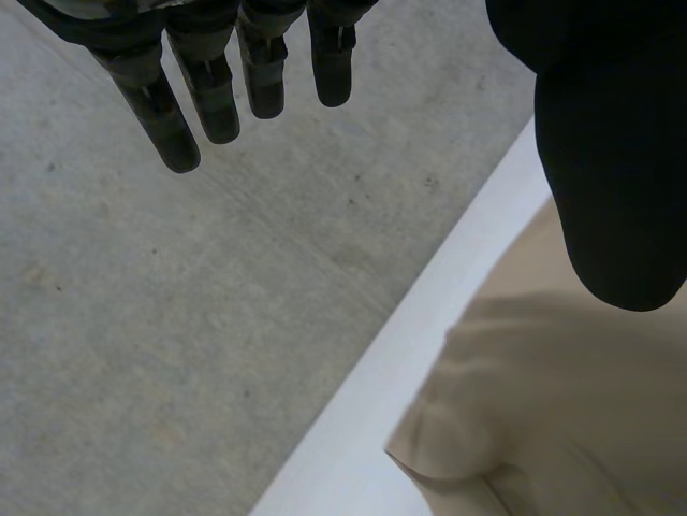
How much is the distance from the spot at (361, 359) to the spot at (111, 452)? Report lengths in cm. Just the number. 34.2
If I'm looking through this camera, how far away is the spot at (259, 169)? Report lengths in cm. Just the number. 61.5
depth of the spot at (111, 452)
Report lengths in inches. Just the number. 20.7
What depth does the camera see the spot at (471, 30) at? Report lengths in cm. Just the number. 73.1
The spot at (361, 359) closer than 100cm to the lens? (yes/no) yes
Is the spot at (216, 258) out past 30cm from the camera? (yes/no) yes
